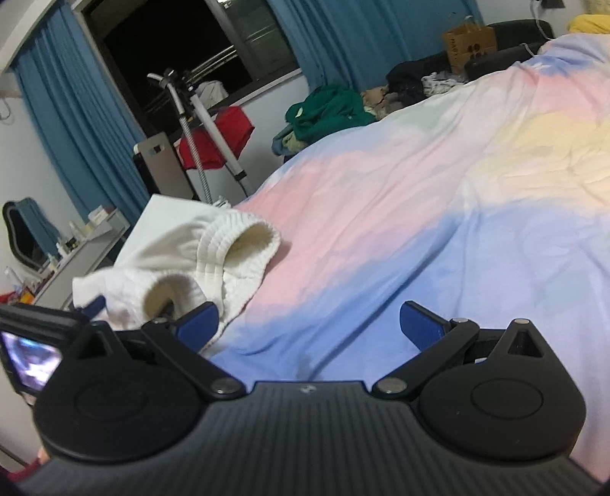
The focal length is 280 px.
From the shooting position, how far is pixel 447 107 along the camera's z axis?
1.595 feet

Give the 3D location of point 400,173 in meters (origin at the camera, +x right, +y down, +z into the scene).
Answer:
(0.125, -0.093, 0.376)

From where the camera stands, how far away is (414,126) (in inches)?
18.92

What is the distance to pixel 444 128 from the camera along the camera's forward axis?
0.43m

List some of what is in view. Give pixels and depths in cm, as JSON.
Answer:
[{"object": "bed", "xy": [381, 229], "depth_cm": 30.4}, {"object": "cardboard box", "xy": [471, 42], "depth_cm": 108.9}]

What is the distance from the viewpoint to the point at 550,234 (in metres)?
0.18

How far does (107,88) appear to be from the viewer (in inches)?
54.46

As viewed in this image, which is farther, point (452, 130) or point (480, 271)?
point (452, 130)

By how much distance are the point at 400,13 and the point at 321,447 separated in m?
1.91

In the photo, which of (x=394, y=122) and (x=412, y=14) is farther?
(x=412, y=14)

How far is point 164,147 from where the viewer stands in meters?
1.09

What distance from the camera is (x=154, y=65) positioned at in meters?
1.59

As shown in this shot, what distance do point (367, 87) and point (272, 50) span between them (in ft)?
2.28

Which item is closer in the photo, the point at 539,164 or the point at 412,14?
the point at 539,164

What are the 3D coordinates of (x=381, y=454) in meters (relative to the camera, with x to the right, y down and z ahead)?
(0.013, 0.039, 0.039)

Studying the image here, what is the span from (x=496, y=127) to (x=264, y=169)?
5.133 ft

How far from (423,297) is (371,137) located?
371 millimetres

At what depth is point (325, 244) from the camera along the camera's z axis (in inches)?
13.15
